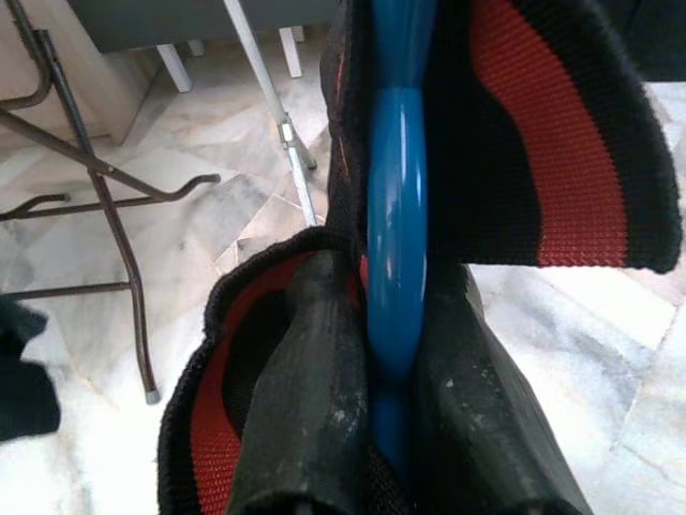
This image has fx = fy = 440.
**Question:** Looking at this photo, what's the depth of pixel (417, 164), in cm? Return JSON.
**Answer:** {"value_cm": 6.3}

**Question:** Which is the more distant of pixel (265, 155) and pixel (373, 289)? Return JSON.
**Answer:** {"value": "pixel (265, 155)"}

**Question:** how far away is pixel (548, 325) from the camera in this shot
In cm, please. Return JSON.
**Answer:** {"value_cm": 82.3}

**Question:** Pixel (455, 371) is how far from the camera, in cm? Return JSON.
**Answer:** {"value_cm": 5.9}

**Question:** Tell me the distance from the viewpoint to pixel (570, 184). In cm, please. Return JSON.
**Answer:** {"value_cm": 6.3}

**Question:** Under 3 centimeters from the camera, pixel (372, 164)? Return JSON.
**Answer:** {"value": false}

